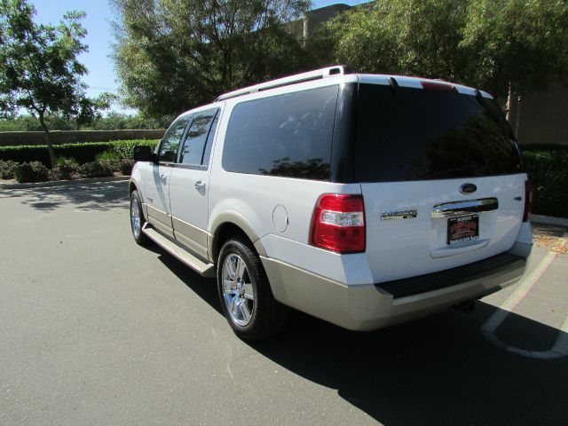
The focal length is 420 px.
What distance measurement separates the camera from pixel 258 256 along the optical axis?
3162mm

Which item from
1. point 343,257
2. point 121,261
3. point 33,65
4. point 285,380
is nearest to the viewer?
point 343,257

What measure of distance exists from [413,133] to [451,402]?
1.75 m

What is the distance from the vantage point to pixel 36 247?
643 cm

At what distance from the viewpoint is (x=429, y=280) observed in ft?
8.96

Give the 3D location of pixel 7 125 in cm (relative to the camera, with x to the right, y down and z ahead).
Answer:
(-5232, -1654, 7906)

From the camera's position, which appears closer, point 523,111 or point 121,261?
point 121,261

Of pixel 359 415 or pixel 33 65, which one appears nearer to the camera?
pixel 359 415

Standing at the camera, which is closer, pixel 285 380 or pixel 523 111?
pixel 285 380

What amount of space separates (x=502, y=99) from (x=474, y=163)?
461 inches

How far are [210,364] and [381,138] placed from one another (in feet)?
6.68

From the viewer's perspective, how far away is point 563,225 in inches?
291

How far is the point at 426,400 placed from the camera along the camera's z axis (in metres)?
2.68

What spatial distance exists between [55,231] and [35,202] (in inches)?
154

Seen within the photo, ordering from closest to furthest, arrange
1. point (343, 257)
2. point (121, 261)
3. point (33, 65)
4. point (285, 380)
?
1. point (343, 257)
2. point (285, 380)
3. point (121, 261)
4. point (33, 65)

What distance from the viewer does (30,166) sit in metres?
14.1

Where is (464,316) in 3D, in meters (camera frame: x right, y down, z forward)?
(1.70, 0.97, 3.94)

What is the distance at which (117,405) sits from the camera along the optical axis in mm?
2652

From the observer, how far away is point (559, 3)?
7.55 meters

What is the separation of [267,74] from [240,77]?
1.19 m

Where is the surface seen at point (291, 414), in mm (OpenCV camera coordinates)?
(46, 1237, 2570)

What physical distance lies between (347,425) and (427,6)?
8361mm

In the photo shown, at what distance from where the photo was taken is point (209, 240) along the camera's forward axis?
3.78 metres
